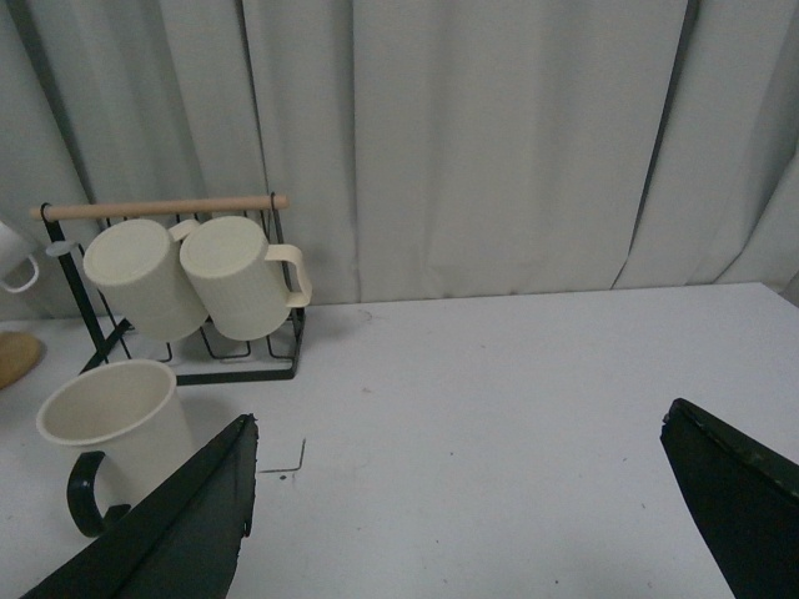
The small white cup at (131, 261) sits 41 cm from the camera.
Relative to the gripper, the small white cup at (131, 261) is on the left.
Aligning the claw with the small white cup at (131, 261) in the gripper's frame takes 23 cm to the left and 10 cm down.
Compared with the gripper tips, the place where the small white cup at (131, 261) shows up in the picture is higher.
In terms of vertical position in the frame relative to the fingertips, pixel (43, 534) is further down.
